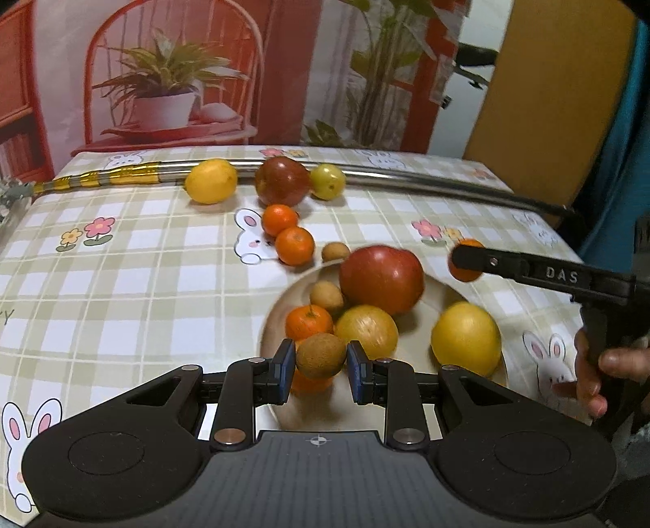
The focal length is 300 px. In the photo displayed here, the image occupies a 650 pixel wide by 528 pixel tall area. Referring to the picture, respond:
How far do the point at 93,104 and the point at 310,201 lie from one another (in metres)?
0.583

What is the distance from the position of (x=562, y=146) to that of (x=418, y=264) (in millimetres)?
613

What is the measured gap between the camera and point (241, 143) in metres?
0.676

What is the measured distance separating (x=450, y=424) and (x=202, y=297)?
224mm

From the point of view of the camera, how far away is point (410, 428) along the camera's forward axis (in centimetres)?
6.2

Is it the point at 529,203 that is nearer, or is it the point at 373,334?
the point at 373,334

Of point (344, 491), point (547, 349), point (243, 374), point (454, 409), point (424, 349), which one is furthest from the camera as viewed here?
point (547, 349)

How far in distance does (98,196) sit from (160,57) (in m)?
0.374

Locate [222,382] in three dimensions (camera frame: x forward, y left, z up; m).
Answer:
(0.093, 0.032, -0.036)

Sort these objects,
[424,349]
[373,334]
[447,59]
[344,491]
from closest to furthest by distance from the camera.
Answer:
[344,491]
[373,334]
[424,349]
[447,59]

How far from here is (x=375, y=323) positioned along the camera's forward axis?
0.195 m

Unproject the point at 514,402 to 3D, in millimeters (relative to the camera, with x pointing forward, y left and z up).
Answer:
(63, -52, -34)

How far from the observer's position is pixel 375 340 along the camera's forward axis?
0.191 meters

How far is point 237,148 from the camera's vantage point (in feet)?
1.575

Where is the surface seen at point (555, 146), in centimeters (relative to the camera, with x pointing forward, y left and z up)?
(49.2, -54.9, 29.5)

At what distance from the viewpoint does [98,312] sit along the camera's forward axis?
212 millimetres

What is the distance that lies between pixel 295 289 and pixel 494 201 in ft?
1.456

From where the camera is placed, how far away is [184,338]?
0.216 meters

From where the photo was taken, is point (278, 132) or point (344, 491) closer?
point (344, 491)

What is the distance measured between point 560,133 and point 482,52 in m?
0.466

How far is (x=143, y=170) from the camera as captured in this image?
1.145 ft

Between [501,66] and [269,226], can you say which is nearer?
[269,226]

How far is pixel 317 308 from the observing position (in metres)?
0.219
